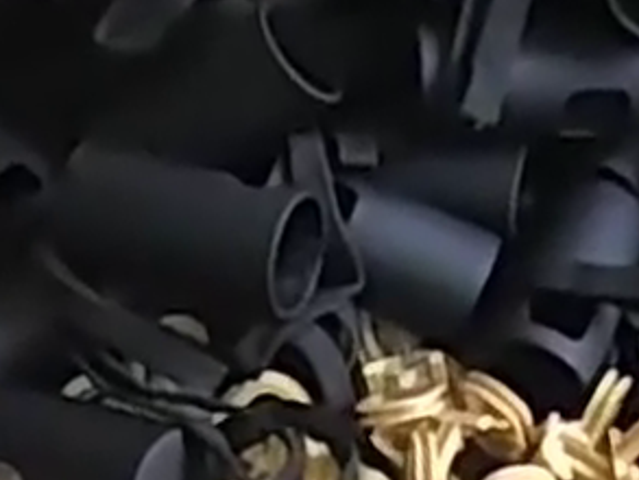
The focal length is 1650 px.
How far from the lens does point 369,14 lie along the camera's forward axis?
0.438 meters

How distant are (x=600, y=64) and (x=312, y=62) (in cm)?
7.5

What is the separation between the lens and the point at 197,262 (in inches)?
16.34

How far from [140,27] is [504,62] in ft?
0.319

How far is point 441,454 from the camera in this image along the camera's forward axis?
0.397 m

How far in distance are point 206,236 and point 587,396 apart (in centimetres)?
10.2

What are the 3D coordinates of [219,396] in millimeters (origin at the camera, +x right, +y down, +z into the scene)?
(-25, 39, 406)

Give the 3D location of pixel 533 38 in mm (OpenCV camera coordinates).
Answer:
(55, -51, 426)

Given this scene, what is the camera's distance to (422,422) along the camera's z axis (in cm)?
40.4

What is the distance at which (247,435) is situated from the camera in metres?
0.395

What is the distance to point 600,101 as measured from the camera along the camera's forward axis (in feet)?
1.401

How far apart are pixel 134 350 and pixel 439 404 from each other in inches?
3.04

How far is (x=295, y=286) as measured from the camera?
1.326 ft

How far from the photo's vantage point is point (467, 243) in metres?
0.421

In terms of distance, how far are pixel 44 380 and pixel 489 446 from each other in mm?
114

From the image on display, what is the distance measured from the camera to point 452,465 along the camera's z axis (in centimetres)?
40.0

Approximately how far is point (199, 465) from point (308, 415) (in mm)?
32

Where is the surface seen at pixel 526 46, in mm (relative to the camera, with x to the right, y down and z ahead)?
(52, -49, 423)
